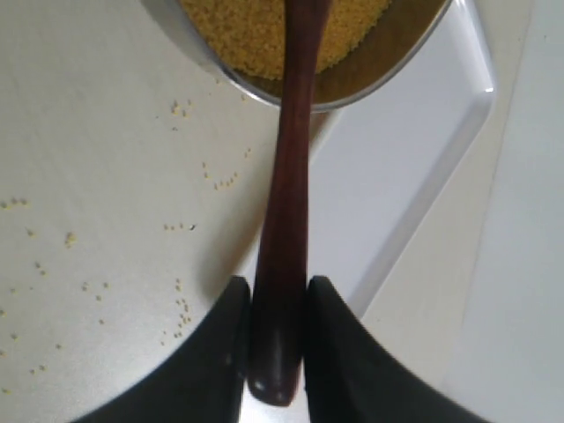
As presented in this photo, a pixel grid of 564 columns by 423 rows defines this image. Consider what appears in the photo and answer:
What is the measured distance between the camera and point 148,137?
17.9 cm

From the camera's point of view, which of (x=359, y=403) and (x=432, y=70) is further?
(x=432, y=70)

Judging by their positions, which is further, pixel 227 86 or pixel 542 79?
pixel 542 79

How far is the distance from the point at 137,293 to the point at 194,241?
36 mm

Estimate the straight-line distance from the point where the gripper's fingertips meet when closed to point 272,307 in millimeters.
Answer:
17

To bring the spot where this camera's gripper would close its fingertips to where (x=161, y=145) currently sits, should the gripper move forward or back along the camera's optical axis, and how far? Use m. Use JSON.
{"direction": "forward", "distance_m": 0.065}

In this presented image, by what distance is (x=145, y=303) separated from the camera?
22.0cm

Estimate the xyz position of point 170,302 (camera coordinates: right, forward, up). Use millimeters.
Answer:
(-58, 231, -58)

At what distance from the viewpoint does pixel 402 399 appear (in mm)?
65

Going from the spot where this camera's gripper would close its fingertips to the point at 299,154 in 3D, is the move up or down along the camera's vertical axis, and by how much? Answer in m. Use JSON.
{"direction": "up", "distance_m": 0.041}

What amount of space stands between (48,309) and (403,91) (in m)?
0.24

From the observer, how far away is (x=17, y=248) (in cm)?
16.3

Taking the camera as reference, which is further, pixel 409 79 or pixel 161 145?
pixel 409 79

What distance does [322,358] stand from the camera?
8.5 cm

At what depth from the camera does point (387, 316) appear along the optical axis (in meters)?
0.47

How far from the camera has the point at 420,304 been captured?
0.53 m

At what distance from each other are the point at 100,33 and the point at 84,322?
4.99 inches

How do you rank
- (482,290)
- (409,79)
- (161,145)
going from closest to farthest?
(161,145) < (409,79) < (482,290)

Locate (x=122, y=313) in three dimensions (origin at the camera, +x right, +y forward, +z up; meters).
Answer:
(-0.076, 0.212, -0.058)

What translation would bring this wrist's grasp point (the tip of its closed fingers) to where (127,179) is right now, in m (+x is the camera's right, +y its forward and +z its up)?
(-0.063, 0.061, 0.038)

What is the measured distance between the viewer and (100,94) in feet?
0.52

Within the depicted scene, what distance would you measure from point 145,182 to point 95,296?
2.27 inches

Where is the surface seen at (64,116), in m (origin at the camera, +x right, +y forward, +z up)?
(-0.076, 0.154, 0.027)

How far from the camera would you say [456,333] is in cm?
72.4

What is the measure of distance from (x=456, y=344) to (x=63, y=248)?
0.73 metres

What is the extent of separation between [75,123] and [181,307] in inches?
4.80

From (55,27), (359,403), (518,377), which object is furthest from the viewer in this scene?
(518,377)
